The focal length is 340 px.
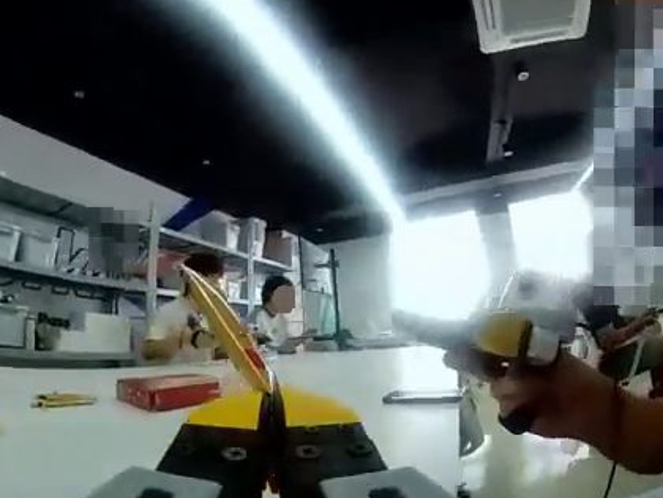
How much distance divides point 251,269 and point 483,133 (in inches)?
129.18

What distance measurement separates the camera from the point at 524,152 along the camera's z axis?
3.948m

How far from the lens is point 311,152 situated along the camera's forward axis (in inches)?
147.64

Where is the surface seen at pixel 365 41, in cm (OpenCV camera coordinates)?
(31.4, -158.0, 221.6)

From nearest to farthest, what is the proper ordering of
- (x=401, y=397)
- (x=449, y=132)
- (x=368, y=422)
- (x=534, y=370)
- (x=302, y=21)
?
1. (x=534, y=370)
2. (x=368, y=422)
3. (x=401, y=397)
4. (x=302, y=21)
5. (x=449, y=132)

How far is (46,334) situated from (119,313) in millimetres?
1060

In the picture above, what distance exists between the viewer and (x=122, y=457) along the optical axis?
298 millimetres

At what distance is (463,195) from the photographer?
494.8cm

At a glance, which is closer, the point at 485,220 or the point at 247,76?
the point at 247,76

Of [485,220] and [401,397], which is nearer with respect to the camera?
[401,397]

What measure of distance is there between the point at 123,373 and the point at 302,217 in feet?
15.370

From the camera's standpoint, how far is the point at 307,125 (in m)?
3.230

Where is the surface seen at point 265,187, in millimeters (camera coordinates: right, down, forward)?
(-875, -829, 4379)

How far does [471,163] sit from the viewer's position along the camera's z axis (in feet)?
14.143

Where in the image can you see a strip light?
[243,27]

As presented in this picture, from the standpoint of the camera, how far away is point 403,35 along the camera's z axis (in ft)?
7.056

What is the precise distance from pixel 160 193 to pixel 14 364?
257.6 centimetres

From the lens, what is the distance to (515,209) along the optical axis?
15.497ft
